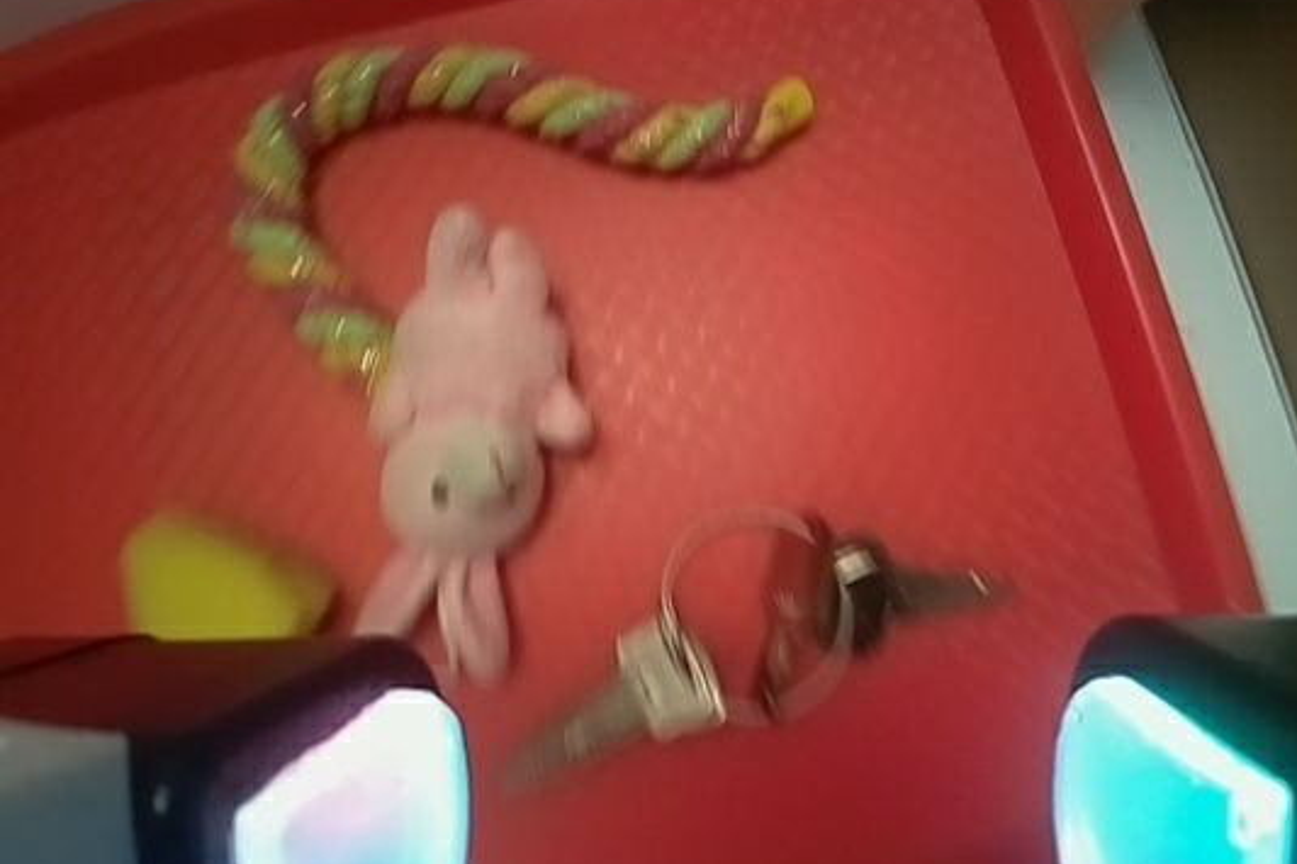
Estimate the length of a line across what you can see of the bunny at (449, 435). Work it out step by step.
Physical size ≈ 5.5 cm
Opposite edges: (371, 407), (543, 470)
Size in the image = √((543 − 371)² + (470 − 407)²) = 183 px
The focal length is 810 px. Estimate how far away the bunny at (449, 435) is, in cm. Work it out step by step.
Depth = focal length × physical size ÷ size in the image = 810 × 5.5 ÷ 183 = 24.3 cm
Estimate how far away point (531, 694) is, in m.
0.241
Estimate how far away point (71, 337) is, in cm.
24.3
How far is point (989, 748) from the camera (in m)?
0.254
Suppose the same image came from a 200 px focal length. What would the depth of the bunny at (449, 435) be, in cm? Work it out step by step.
Depth = focal length × physical size ÷ size in the image = 200 × 5.5 ÷ 183 = 6.0 cm
